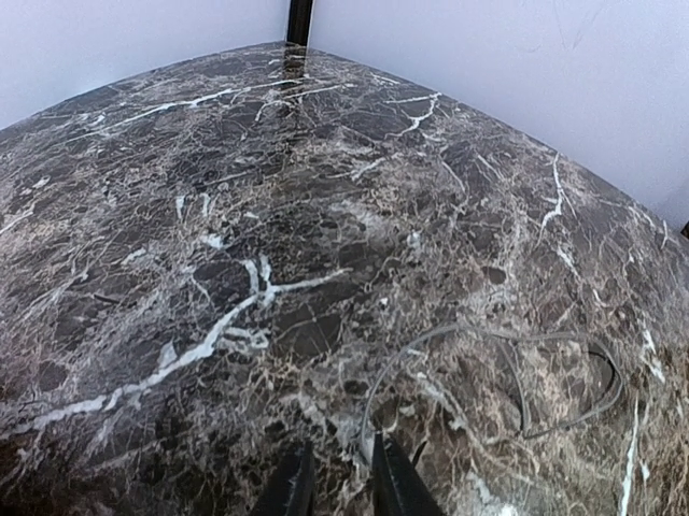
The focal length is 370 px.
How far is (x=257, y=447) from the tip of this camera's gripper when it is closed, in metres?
0.052

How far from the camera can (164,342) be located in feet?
0.502

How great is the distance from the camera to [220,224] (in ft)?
0.695

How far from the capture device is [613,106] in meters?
0.367

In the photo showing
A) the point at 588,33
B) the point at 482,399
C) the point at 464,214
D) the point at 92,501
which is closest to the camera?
the point at 92,501

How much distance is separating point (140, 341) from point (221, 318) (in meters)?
0.040

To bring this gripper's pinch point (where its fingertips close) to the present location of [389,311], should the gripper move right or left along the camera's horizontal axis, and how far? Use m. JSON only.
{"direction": "right", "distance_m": 0.025}

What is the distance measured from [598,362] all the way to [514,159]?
0.233m

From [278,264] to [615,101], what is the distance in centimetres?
48.4

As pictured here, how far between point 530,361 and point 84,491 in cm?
21.6

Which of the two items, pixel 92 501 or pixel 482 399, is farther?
pixel 482 399

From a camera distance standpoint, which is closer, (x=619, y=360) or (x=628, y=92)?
(x=619, y=360)

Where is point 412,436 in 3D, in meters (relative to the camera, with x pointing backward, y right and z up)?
(-0.139, 0.032, -0.074)

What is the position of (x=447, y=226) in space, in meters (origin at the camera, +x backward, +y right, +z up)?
(-0.241, 0.075, 0.022)

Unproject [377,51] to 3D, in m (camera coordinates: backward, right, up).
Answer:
(-0.541, 0.069, 0.344)

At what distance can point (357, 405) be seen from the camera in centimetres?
14.7

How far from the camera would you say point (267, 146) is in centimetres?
28.0

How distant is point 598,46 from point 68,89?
0.675 metres

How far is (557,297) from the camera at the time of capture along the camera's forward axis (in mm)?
209

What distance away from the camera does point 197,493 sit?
111mm

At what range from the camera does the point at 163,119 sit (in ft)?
0.978

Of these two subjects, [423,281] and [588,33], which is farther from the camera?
[588,33]

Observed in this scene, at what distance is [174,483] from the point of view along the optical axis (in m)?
0.112

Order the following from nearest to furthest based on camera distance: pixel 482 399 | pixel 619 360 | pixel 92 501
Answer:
pixel 92 501
pixel 482 399
pixel 619 360

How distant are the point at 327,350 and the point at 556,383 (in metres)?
0.122

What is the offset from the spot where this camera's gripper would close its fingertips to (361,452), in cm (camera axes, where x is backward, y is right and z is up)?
(-4.0, 0.8, -2.2)

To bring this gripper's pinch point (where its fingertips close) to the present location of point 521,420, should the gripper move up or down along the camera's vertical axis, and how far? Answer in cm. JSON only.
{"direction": "down", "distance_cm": 2.2}
